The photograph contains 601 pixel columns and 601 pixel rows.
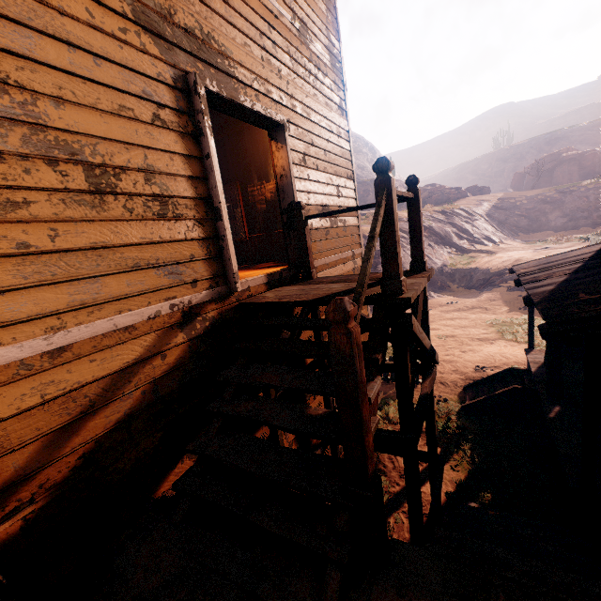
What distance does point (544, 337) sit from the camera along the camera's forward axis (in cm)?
446

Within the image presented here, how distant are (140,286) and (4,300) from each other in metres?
0.89

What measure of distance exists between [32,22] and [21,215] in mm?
1345

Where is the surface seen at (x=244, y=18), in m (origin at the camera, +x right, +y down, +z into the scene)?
(-0.74, -3.73, 3.97)

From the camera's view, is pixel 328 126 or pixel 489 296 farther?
pixel 489 296

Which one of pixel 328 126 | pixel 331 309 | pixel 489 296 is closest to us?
pixel 331 309

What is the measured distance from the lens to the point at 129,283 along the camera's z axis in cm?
257

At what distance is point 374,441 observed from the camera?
305 cm

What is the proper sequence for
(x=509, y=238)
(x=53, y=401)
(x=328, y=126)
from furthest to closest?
(x=509, y=238) → (x=328, y=126) → (x=53, y=401)

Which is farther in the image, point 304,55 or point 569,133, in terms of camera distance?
point 569,133

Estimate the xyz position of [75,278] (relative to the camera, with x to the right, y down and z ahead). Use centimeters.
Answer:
(-167, -16, 223)

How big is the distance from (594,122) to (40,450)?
286ft

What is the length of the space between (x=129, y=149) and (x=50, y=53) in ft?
2.35

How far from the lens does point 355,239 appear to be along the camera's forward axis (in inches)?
285

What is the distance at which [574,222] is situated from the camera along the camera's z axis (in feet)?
107

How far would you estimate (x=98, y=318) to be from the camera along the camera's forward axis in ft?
7.74

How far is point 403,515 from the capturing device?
19.1 feet

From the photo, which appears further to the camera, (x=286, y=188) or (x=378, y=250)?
(x=378, y=250)

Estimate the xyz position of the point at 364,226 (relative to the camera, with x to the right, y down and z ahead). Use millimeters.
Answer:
(6148, -7045, 28719)

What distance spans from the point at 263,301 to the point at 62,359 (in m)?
1.81

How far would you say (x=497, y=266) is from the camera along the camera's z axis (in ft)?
72.0

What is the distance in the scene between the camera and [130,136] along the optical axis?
2619 millimetres

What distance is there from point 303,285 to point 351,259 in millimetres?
3172
